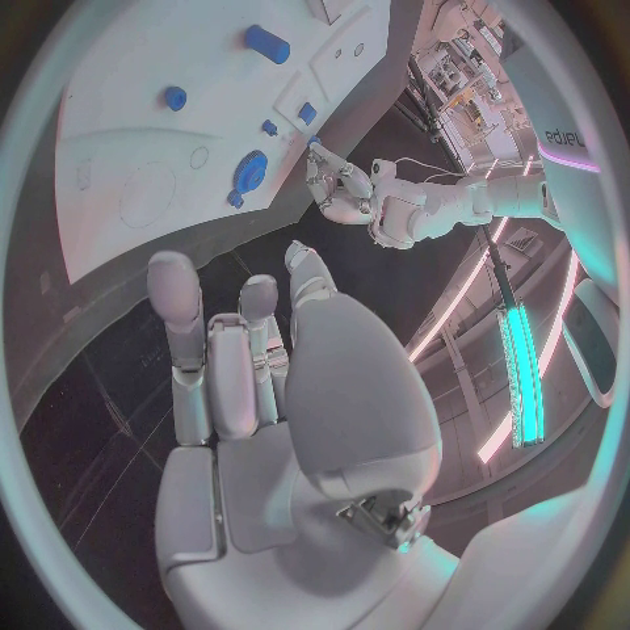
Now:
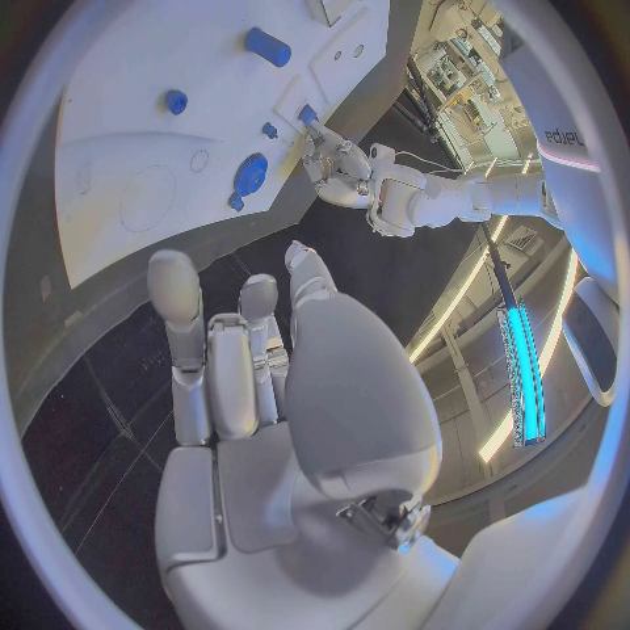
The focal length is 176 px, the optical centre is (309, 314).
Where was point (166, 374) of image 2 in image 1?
[165, 372]
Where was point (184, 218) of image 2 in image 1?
[183, 215]
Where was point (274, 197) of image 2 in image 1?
[274, 195]
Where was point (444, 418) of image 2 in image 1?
[443, 418]
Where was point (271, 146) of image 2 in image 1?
[270, 143]
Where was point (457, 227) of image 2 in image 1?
[457, 231]
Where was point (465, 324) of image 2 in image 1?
[464, 325]
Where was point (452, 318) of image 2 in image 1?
[451, 318]
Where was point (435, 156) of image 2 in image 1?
[435, 158]
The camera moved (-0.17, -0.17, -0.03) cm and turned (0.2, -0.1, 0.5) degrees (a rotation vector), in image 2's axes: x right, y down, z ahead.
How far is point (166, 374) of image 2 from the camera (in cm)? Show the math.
Same point in image 1: (165, 372)
Lens distortion: too large to triangulate
Depth by eye ~ 52.5 cm
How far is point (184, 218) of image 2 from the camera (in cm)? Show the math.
Same point in image 1: (183, 215)
Lens distortion: too large to triangulate
Depth by eye ~ 18.0 cm
